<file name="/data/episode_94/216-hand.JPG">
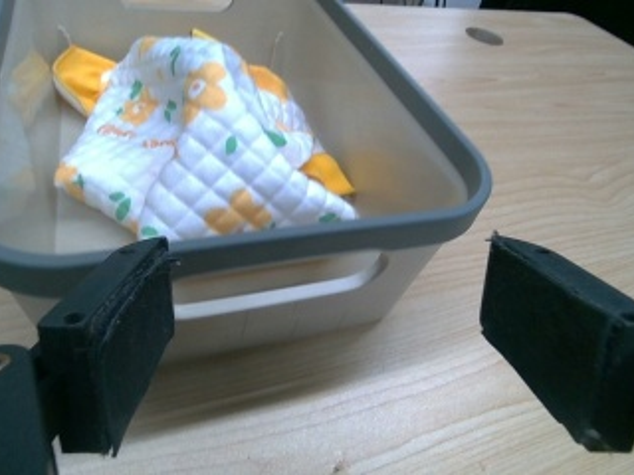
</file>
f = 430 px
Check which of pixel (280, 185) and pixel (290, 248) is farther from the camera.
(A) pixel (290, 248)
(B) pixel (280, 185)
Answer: (B) pixel (280, 185)
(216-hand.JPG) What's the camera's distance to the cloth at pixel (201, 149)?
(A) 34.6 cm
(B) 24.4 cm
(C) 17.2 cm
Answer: (C) 17.2 cm
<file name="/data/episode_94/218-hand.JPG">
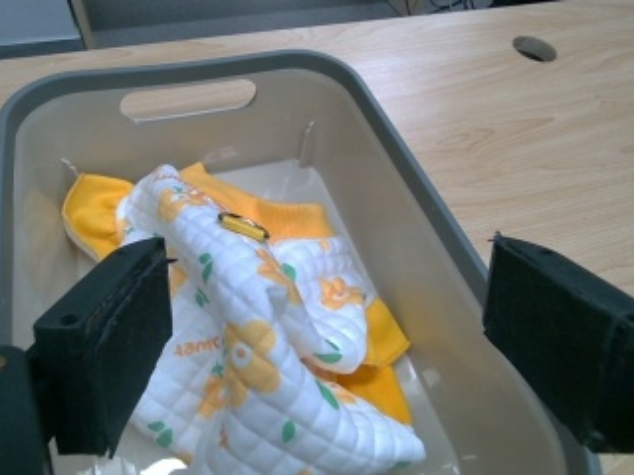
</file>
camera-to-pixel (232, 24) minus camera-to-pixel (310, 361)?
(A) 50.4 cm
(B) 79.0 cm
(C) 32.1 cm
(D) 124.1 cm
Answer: (D) 124.1 cm
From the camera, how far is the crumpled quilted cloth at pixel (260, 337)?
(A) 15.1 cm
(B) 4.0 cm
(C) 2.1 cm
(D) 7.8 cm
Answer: (A) 15.1 cm
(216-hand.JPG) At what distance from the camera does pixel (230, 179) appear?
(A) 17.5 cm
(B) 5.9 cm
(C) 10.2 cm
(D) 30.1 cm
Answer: (A) 17.5 cm
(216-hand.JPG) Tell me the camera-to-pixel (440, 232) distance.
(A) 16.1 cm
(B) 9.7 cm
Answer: (A) 16.1 cm
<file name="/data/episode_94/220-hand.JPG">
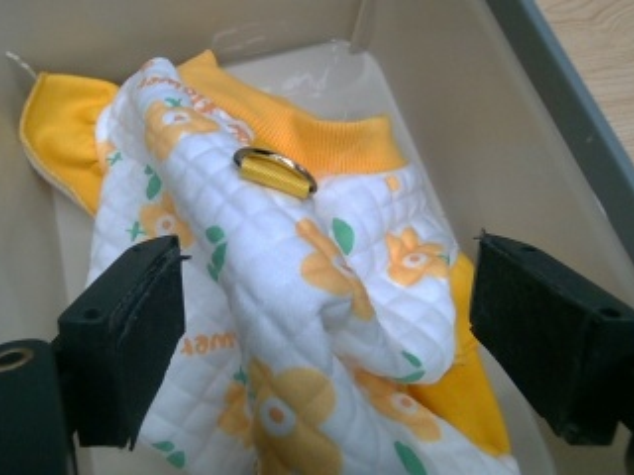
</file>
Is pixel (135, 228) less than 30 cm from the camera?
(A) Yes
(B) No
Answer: (A) Yes
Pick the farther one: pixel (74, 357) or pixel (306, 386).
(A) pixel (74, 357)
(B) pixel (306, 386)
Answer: (B) pixel (306, 386)
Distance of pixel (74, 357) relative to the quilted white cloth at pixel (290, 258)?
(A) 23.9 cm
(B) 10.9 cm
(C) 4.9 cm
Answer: (C) 4.9 cm
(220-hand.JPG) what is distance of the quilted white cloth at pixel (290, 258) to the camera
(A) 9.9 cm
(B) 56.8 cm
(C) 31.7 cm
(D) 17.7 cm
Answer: (A) 9.9 cm
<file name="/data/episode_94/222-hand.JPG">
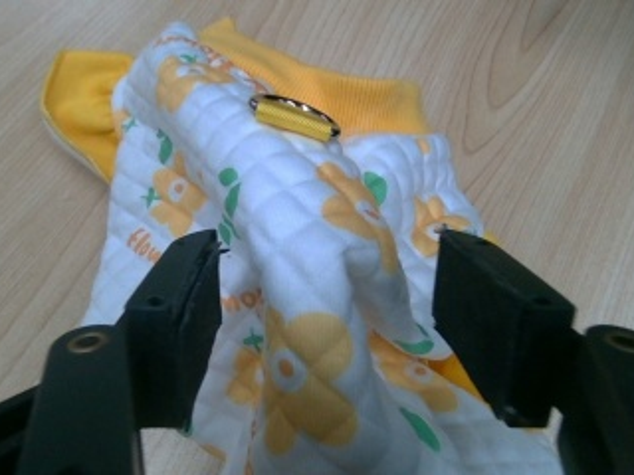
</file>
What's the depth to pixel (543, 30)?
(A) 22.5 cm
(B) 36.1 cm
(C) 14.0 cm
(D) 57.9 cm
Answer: (A) 22.5 cm
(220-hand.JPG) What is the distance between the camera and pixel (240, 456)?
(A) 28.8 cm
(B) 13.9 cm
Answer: (B) 13.9 cm
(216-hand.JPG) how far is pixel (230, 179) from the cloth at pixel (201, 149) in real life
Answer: 1.7 cm
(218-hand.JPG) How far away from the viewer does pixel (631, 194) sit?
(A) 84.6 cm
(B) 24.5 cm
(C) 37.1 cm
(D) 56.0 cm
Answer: (C) 37.1 cm
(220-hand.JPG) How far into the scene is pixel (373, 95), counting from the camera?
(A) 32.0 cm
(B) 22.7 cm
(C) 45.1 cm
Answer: (B) 22.7 cm
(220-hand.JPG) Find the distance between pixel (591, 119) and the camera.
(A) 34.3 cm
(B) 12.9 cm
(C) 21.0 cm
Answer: (B) 12.9 cm
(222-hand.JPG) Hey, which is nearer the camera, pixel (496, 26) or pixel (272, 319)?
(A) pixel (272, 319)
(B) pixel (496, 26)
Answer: (A) pixel (272, 319)
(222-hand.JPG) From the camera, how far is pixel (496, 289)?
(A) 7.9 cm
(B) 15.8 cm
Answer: (A) 7.9 cm
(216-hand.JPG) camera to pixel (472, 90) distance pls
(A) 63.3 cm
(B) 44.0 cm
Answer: (B) 44.0 cm
